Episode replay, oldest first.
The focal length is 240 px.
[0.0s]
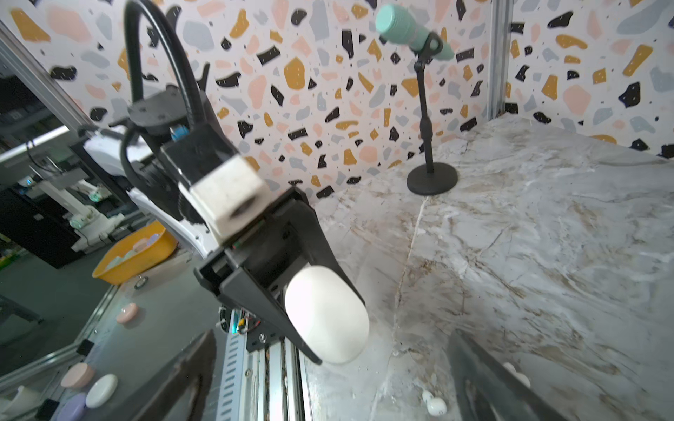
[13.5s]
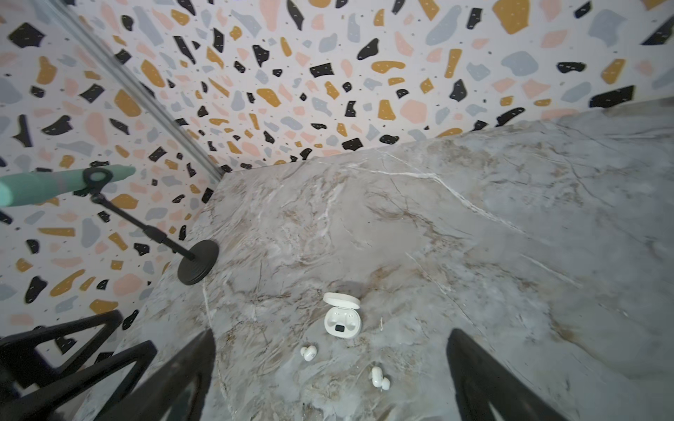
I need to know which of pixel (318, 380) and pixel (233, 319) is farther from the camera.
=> pixel (233, 319)
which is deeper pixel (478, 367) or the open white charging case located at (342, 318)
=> the open white charging case located at (342, 318)
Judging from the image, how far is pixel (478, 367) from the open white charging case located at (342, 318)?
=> approx. 316 mm
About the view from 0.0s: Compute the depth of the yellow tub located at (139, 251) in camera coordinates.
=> approx. 760 mm
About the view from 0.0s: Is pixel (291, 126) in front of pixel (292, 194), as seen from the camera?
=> no
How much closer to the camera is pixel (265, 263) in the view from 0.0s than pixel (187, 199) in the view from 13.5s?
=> 607 mm
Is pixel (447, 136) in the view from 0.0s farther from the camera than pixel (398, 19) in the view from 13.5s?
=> yes
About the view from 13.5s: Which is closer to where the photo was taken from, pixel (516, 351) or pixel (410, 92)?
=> pixel (516, 351)
